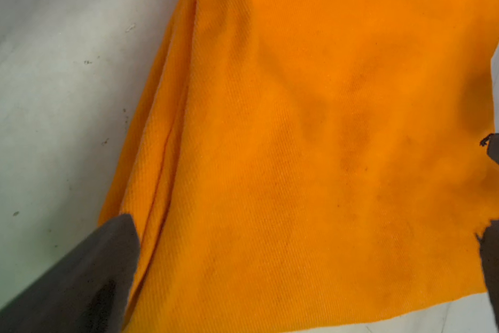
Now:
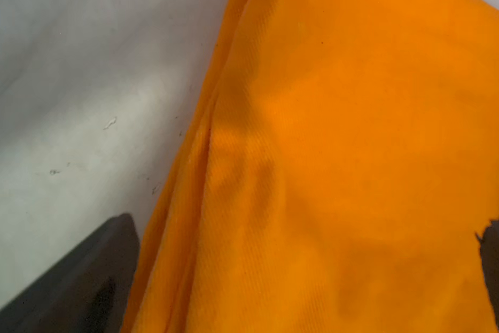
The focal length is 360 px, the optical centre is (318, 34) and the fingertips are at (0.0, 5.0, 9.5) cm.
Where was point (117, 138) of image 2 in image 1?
[136, 40]
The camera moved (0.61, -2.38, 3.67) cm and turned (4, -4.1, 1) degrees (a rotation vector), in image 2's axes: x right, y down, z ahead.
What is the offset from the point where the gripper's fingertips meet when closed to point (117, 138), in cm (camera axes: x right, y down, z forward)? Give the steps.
In image 1: (136, 40)
Lens distortion: small, but non-square pixels can throw off triangulation
Estimated depth ≈ 15.1 cm
Right of the camera ≈ -8.4 cm
Down from the camera ≈ 4.1 cm
Offset = (right, down, depth) - fingertips = (-8.4, 4.1, 15.1) - (0.0, 5.0, 9.5) = (-8.4, -0.9, 5.6) cm
Between the fingers? no
